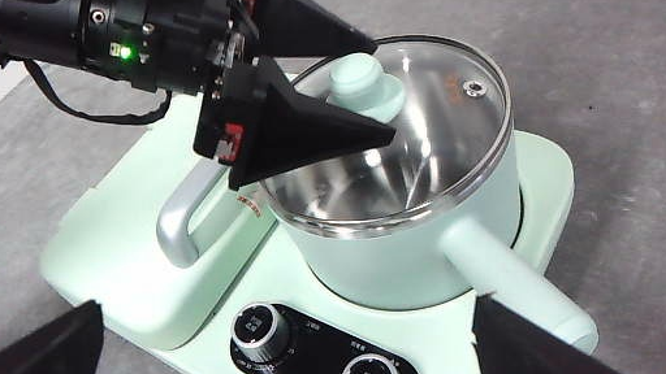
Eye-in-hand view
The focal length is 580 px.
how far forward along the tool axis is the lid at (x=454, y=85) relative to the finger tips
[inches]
9.5 inches
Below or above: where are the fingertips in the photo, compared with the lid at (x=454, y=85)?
below
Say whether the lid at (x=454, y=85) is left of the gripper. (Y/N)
N
